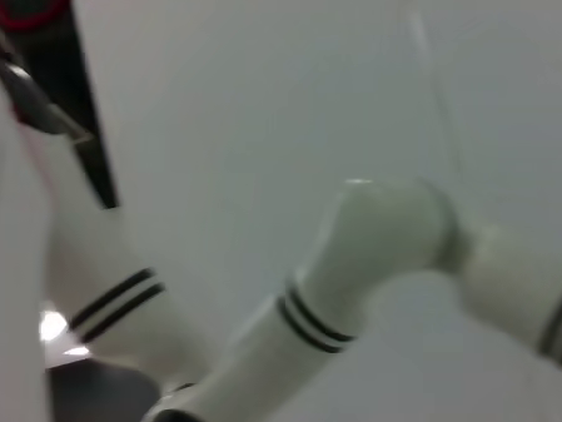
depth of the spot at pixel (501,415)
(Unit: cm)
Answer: 84.9 centimetres
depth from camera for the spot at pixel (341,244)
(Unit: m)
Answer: 0.502 metres
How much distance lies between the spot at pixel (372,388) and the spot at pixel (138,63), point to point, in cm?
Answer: 48.5 centimetres
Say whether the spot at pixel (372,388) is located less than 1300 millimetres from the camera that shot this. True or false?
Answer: true
